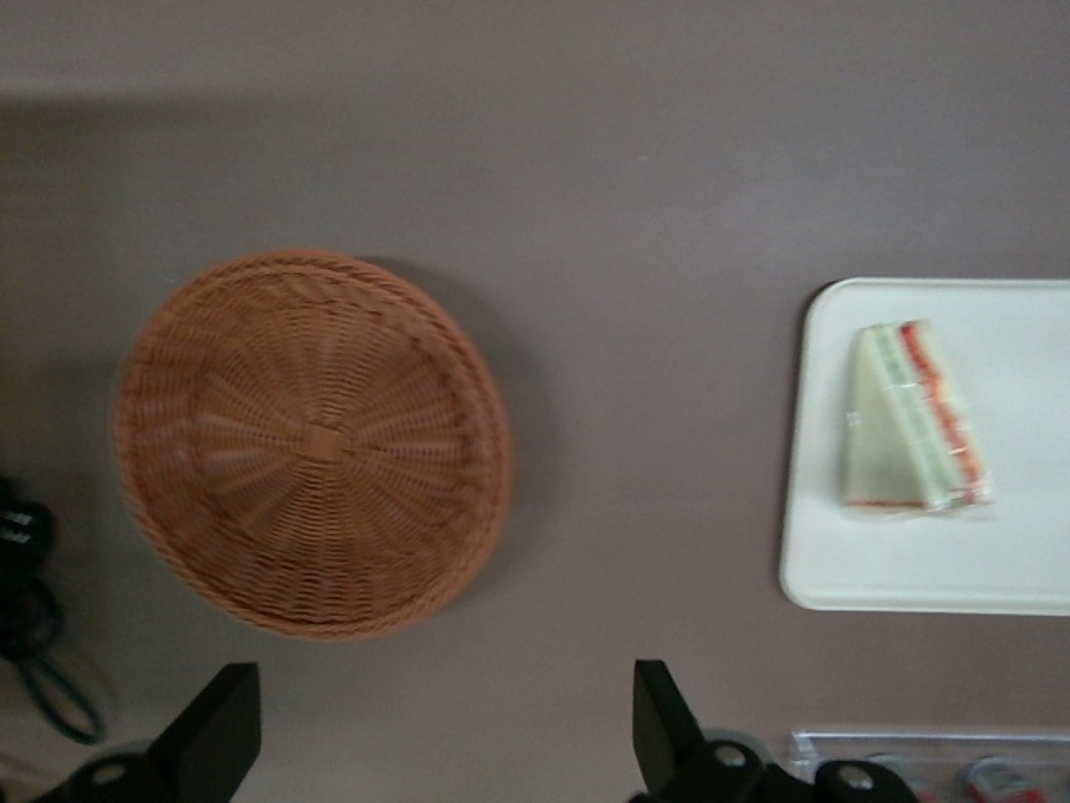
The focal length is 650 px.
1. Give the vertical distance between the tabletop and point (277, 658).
It's 0.000 metres up.
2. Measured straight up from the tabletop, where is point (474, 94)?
Its height is 0.000 metres.
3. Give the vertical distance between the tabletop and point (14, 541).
It's 0.030 metres up.
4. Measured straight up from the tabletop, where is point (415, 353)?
Its height is 0.016 metres.
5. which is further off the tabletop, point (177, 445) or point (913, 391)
It's point (913, 391).
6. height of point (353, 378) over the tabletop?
It's 0.017 metres up.
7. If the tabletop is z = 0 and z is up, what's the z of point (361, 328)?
Its height is 0.017 metres.
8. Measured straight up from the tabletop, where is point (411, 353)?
Its height is 0.016 metres.
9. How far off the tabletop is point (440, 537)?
Its height is 0.018 metres.
